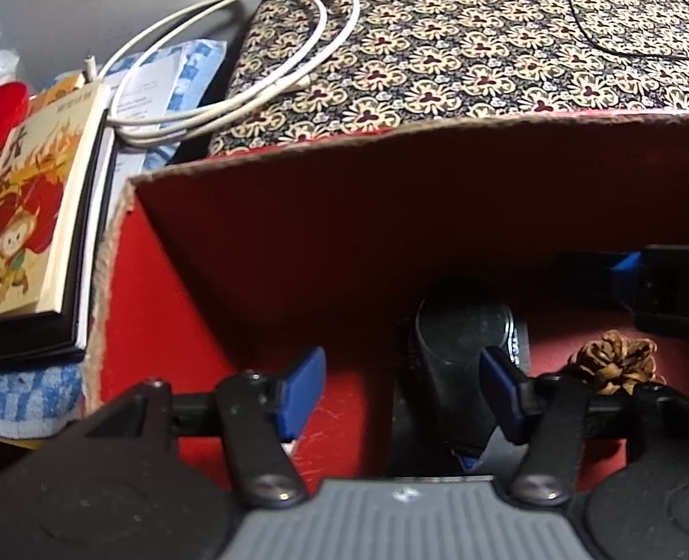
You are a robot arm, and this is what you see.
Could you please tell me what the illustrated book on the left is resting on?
It is resting on top of a dark-covered book in the stack.
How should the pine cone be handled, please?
Grip it gently, as its scales could snap off if squeezed too hard.
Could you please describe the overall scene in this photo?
A dark gripper with blue pads reaches over an open cardboard box with a red interior, which holds a pine cone and some dark objects. Behind the box is a surface covered in a floral patterned fabric. To the left are a stack of books and papers and a looped white cable.
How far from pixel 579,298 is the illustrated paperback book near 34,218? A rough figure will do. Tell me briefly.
Straight line: 14in.
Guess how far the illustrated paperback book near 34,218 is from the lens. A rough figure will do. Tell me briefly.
11in from the camera.
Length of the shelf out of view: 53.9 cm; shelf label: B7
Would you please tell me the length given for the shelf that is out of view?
The shelf's given length is 53.9 cm.
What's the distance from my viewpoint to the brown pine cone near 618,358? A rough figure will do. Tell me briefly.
Roughly 7in.
